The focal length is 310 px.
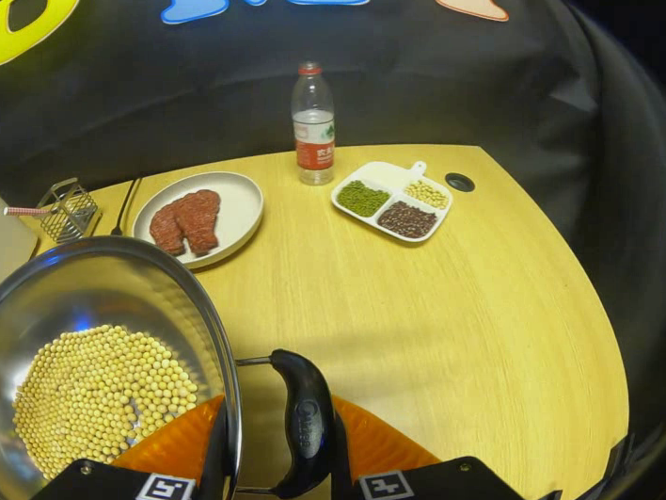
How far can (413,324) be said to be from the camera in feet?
1.05

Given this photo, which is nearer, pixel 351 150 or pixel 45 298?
pixel 45 298

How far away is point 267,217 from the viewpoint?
1.449ft

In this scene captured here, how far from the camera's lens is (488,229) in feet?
1.39

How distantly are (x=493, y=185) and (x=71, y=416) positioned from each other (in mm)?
682

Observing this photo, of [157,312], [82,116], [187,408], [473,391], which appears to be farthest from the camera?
[82,116]

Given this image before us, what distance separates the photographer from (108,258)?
0.559 ft

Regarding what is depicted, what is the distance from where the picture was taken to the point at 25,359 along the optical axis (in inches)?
5.61

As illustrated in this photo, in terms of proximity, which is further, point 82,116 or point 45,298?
point 82,116

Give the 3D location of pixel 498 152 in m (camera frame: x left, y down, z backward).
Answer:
(-0.400, -0.263, -0.602)

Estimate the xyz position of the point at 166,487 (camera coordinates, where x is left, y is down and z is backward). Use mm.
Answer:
(39, 69, -45)

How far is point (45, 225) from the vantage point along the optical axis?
1.125 feet

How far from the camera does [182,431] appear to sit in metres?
0.08

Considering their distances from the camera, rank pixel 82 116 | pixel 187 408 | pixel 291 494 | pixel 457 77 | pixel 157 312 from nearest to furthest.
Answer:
pixel 291 494 → pixel 187 408 → pixel 157 312 → pixel 82 116 → pixel 457 77

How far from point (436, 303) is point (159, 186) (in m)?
0.53

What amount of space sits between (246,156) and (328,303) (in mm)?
402

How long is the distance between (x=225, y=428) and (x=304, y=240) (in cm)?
33.0

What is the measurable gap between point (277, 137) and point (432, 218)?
0.34m

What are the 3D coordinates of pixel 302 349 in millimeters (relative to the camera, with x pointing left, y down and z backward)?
(29, 119, -301)

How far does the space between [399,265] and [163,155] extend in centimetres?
50.1

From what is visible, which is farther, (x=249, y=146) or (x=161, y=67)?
(x=249, y=146)

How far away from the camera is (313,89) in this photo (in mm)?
370

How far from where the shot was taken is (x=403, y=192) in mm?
452
